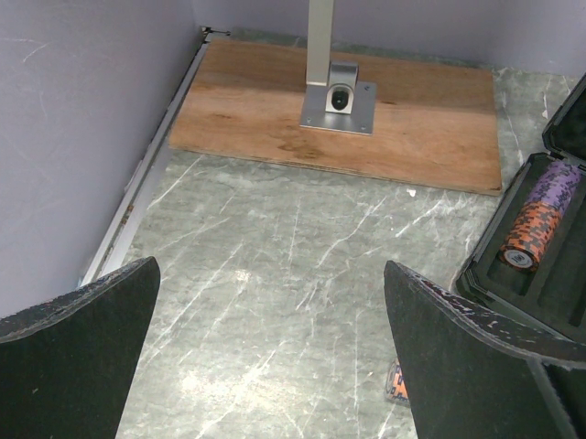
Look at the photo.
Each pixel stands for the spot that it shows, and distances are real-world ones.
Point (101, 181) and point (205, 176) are 5.1 inches apart.
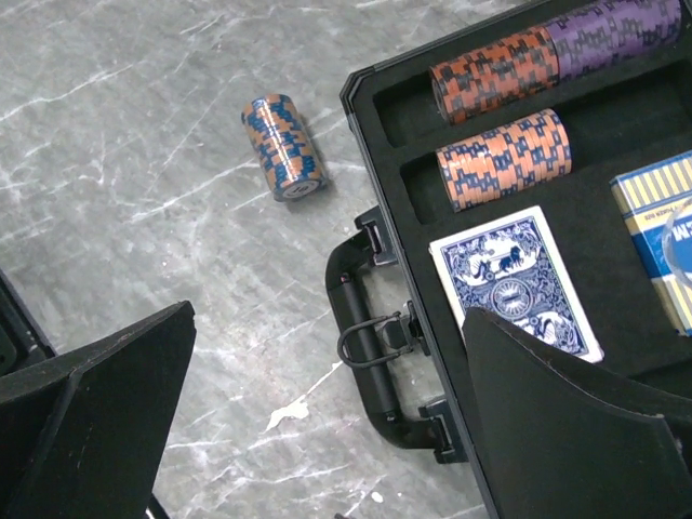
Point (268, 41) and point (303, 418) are 11.5 inches apart.
